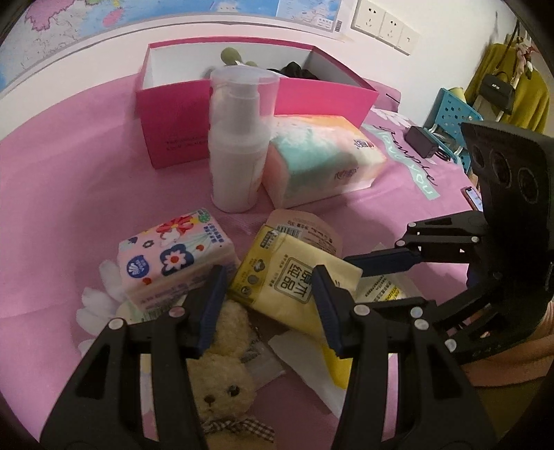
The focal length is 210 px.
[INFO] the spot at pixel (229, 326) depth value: 10.2 centimeters
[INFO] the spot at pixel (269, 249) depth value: 12.8 centimeters
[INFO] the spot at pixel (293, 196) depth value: 17.6 centimeters
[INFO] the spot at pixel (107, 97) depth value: 22.2 centimeters
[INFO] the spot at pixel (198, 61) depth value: 24.8 centimeters
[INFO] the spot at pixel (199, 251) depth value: 11.4 centimeters
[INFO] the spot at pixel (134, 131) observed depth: 23.0 centimeters
